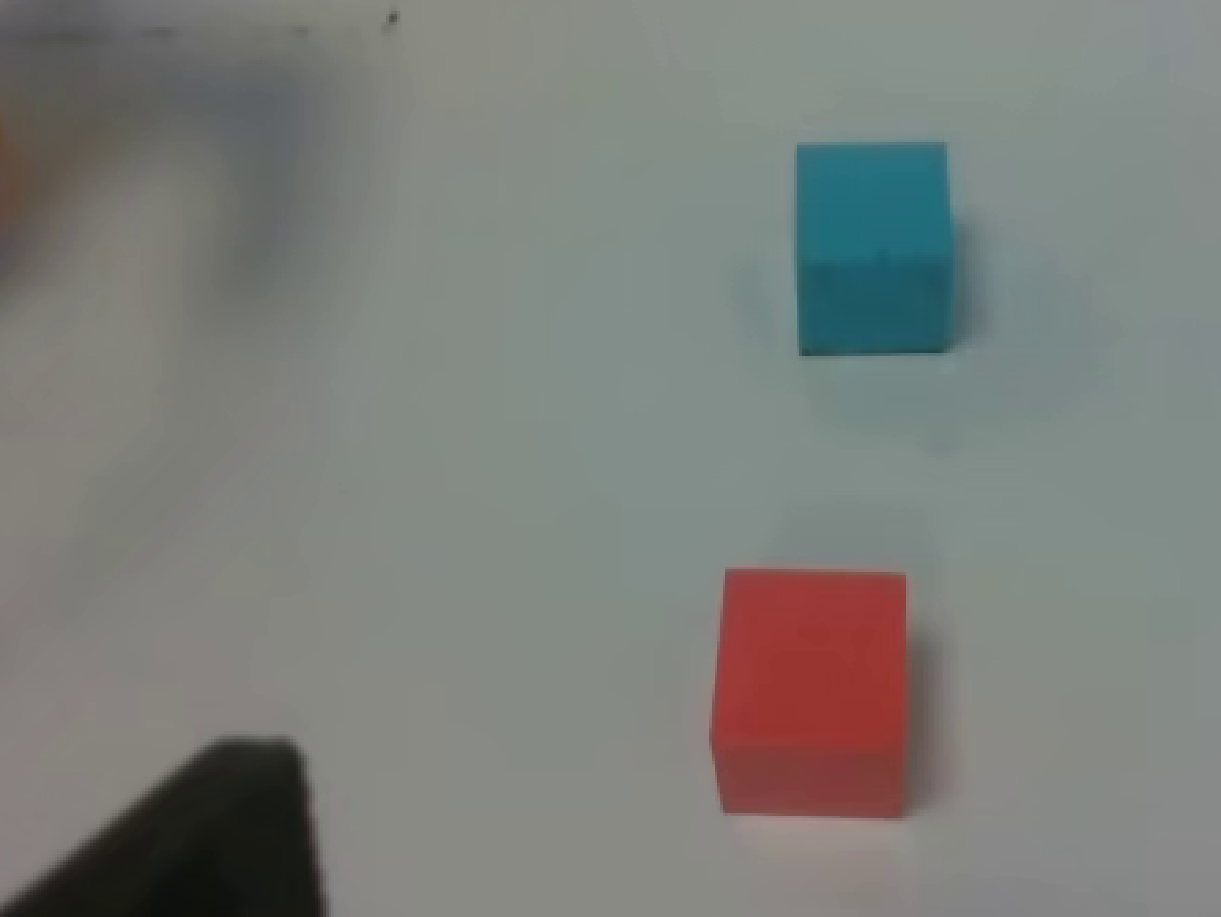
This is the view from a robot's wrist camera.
### For the red block seen at (x=811, y=685) to come early in a sideways sweep across the picture, which side should the sweep start on, left or right?
Right

### Is the strip of image to the left of the red block seen at (x=811, y=685) narrower than the strip to its right?
No

